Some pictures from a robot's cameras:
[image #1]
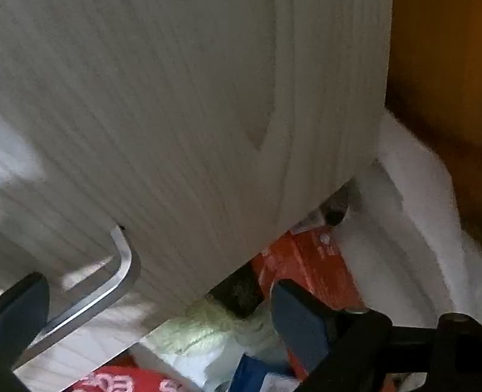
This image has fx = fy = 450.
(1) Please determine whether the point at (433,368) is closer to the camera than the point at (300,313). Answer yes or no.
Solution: Yes.
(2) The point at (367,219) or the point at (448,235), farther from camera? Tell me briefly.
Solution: The point at (367,219) lies farther out.
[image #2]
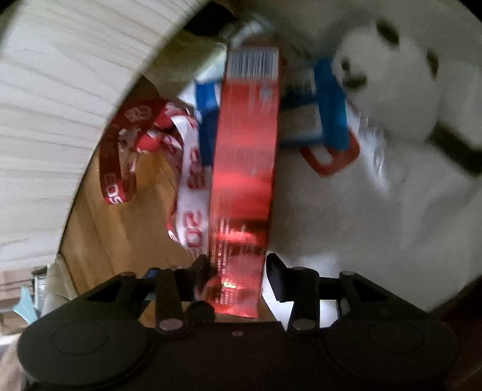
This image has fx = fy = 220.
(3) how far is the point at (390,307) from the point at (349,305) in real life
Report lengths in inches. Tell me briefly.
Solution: Around 0.6 inches.
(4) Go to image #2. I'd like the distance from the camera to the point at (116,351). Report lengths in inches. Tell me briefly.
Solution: I'd say 1.6 inches.
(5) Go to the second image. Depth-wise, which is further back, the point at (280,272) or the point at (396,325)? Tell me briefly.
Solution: That's the point at (280,272).
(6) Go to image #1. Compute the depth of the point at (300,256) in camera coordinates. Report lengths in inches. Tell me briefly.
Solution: Maybe 11.1 inches.
